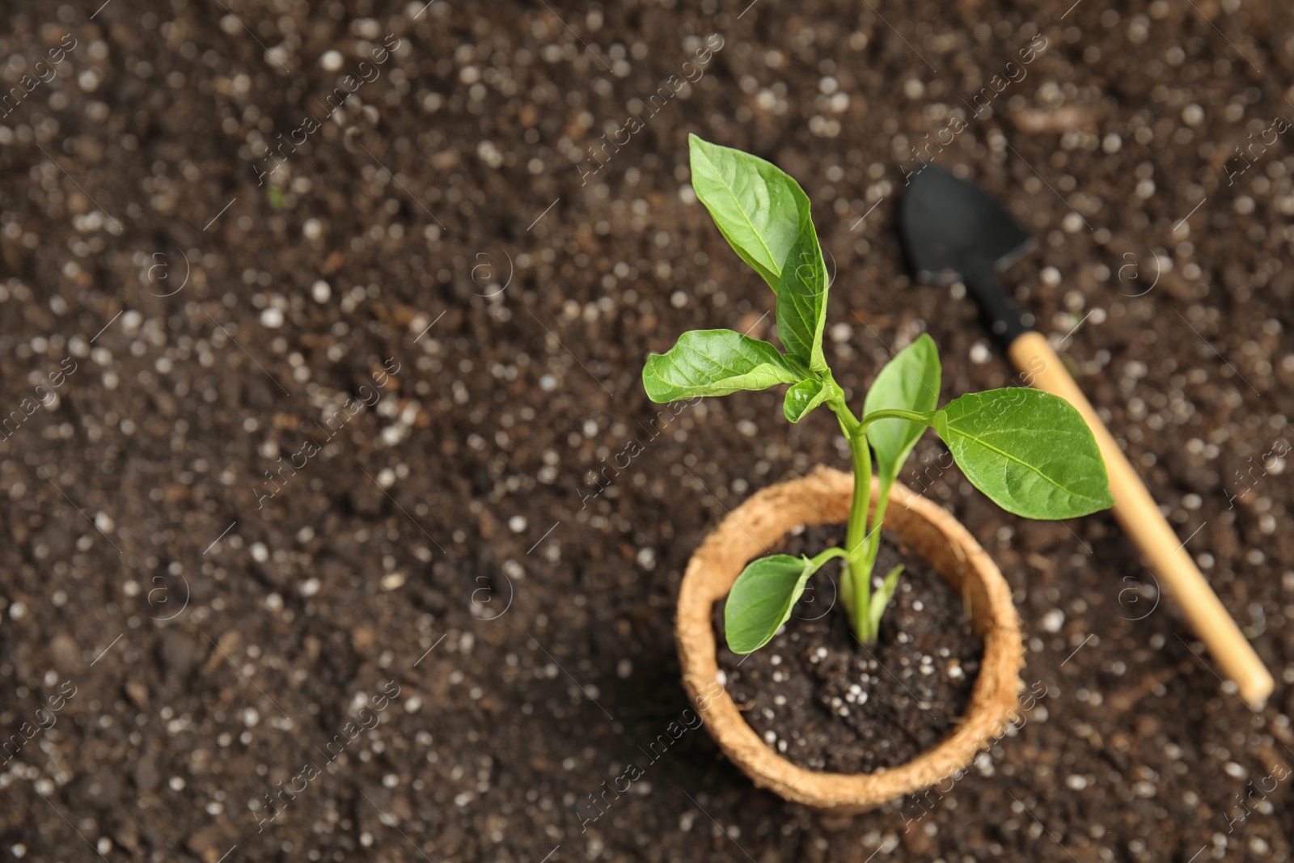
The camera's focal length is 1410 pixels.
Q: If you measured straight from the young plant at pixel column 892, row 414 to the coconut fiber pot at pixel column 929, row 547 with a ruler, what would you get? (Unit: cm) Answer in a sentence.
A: The coconut fiber pot at pixel column 929, row 547 lies at a distance from the young plant at pixel column 892, row 414 of about 9.0 centimeters.
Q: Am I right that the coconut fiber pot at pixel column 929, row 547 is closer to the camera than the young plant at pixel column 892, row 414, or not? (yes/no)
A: no
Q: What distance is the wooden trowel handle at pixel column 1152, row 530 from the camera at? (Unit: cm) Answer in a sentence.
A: The range from the camera to the wooden trowel handle at pixel column 1152, row 530 is 41.9 centimeters.
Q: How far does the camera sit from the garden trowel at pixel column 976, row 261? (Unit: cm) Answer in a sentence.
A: Looking through the camera, the garden trowel at pixel column 976, row 261 is about 46.4 centimeters away.
